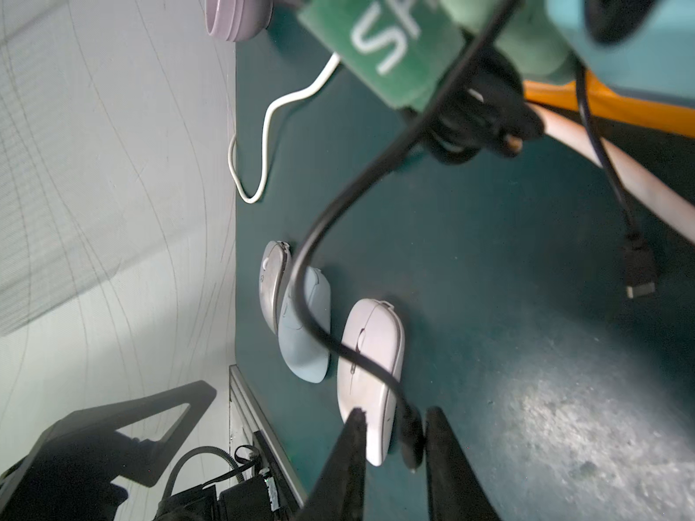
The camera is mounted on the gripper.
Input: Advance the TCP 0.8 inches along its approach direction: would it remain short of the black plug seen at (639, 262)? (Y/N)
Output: Y.
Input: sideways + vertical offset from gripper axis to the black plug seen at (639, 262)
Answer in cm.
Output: 8.7 centimeters right / 4.0 centimeters up.
